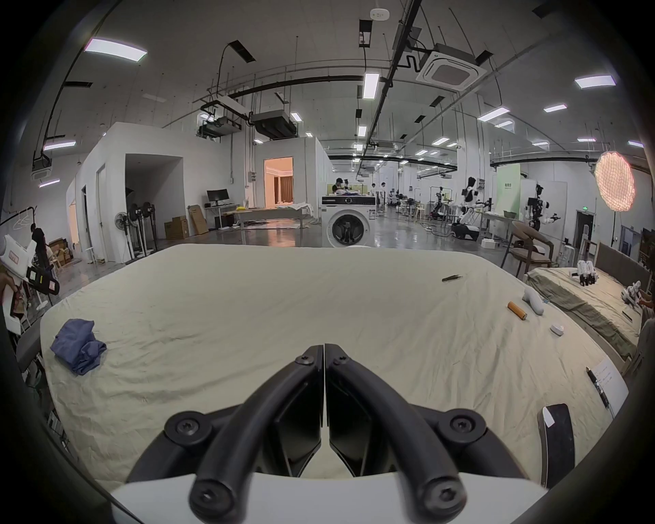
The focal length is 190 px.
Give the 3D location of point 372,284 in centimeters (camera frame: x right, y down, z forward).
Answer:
(13.7, 6.8, 58.2)

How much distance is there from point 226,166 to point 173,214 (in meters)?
2.612

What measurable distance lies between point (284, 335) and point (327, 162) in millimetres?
8305

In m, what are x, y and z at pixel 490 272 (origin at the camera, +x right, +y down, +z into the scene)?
(0.712, 0.043, 0.651)

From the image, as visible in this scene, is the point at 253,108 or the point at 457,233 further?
the point at 253,108

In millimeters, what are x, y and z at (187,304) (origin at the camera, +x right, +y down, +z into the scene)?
(-401, 121, 453)

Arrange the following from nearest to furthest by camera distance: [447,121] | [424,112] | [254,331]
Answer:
1. [254,331]
2. [447,121]
3. [424,112]

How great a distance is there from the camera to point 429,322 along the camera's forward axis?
0.392 meters

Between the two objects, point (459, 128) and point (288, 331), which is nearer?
point (288, 331)

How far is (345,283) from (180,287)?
1.869ft

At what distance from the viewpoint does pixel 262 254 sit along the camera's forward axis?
0.891m

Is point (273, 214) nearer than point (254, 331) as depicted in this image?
No

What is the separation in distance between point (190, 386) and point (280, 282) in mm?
413

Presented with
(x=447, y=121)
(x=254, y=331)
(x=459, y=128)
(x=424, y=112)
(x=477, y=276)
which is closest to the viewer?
(x=254, y=331)

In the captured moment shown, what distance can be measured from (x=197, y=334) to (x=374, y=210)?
6.517ft

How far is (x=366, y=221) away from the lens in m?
2.052

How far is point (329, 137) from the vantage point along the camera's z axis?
7.296 metres

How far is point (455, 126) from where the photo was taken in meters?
5.448

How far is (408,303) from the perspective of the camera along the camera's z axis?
1.557ft

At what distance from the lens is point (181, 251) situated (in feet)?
3.227

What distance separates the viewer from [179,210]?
14.626ft

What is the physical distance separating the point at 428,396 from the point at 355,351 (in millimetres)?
151

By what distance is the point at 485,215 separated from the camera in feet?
12.699
